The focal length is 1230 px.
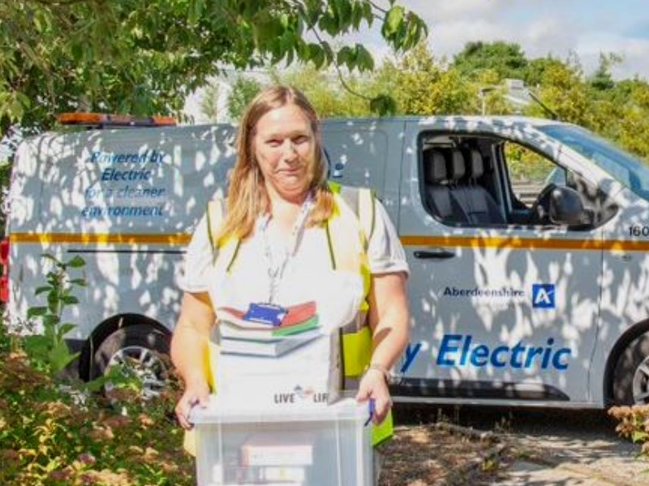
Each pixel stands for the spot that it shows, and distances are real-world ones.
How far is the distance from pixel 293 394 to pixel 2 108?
4.87 meters

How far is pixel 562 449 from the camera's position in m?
7.13

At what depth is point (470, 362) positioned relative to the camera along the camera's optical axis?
734cm

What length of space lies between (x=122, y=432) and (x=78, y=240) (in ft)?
12.3

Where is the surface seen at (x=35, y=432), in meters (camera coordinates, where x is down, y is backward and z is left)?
(0.71, -4.60, 1.08)

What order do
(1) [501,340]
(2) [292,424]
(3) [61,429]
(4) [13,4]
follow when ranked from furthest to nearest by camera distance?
(1) [501,340]
(4) [13,4]
(3) [61,429]
(2) [292,424]

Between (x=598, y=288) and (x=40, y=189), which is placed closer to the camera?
(x=598, y=288)

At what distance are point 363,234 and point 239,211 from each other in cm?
31

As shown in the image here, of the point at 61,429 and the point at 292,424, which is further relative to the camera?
the point at 61,429

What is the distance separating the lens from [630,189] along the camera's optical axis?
7.13 m

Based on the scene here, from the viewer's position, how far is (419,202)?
7.46 meters

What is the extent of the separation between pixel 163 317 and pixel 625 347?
291 cm

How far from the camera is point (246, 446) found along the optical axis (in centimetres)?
278

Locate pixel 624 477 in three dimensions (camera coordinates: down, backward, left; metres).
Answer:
(1.20, -6.32, -1.54)

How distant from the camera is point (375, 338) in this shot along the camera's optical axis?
3.03 meters

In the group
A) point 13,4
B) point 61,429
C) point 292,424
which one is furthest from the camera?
point 13,4

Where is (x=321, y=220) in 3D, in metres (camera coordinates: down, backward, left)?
(-0.05, -3.03, 0.01)

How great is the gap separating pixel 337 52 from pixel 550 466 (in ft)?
8.85

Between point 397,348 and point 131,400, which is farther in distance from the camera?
point 131,400

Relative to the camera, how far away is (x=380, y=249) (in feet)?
9.97

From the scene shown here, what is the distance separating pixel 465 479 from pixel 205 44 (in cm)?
536

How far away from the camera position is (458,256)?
7.31m

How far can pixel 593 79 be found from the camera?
61.8 metres
